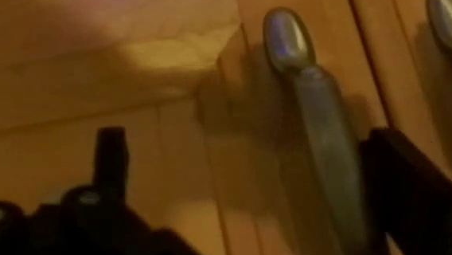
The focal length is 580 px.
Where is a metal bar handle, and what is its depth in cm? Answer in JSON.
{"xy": [287, 40], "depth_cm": 18.5}
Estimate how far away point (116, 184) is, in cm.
13.0
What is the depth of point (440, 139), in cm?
17.9
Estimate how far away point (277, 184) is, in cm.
18.0
